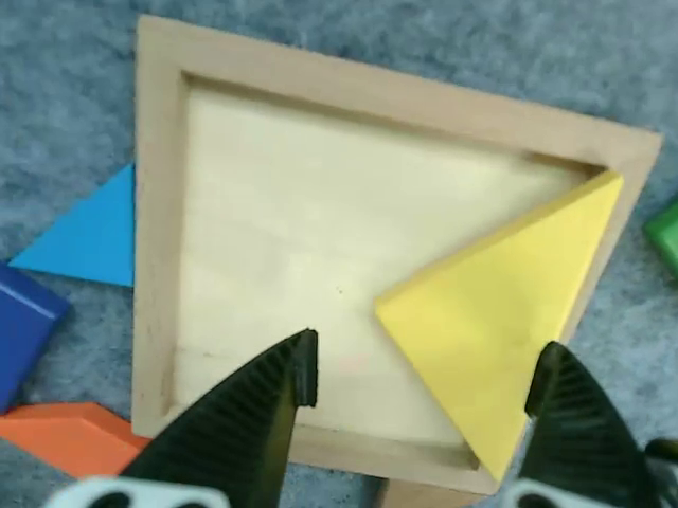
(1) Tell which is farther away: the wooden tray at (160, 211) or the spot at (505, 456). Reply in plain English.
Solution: The spot at (505, 456) is the farther one.
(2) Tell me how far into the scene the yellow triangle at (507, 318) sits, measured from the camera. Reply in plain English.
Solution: Depth: 13.0 cm.
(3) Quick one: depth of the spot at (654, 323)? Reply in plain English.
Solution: Close to 14.2 cm.
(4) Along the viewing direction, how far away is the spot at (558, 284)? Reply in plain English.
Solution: Approximately 12.4 cm.
